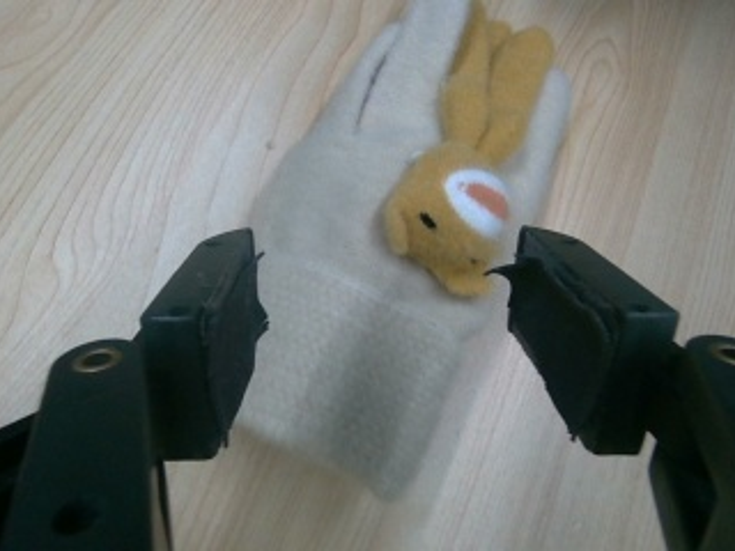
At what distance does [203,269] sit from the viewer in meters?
0.089

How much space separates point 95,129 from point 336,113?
4.07 inches

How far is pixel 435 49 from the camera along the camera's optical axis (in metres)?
0.181

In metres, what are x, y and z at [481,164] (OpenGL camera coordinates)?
(0.035, 0.034, -0.154)

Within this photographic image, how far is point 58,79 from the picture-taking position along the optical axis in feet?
0.682

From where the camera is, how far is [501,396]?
18.3 cm

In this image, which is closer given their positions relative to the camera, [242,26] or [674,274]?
[674,274]

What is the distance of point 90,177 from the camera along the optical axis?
7.65 inches

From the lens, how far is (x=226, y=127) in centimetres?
20.8

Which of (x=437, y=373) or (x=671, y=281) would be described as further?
(x=671, y=281)

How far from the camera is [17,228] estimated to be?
0.184m

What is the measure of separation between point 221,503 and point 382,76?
6.19 inches

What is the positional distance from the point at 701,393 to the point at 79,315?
0.184 metres

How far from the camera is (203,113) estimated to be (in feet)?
0.687

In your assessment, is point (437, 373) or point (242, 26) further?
point (242, 26)

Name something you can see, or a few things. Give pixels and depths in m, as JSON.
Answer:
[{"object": "tan plush rabbit", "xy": [446, 219], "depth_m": 0.146}, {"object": "cuff", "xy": [361, 345], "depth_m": 0.151}]

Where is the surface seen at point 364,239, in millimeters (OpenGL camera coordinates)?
(-1, 11, -158)

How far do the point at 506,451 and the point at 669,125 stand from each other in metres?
0.169
